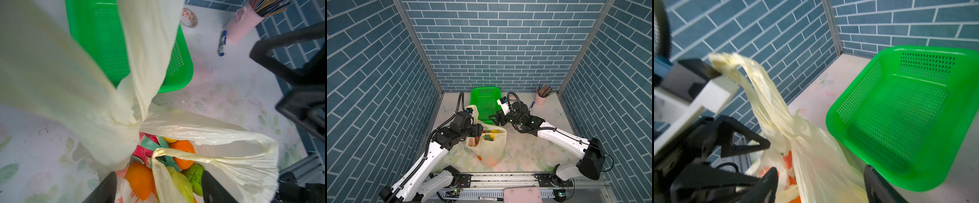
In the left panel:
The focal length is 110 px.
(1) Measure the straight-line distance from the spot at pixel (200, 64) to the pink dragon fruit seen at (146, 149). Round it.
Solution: around 37cm
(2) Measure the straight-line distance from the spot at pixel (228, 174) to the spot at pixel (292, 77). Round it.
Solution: around 14cm
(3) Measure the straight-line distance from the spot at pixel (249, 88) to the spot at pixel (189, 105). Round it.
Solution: around 32cm
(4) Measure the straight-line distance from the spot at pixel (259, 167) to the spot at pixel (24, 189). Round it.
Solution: around 44cm
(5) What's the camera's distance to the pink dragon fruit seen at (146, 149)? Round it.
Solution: around 25cm
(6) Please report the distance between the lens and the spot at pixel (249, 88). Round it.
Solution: around 49cm
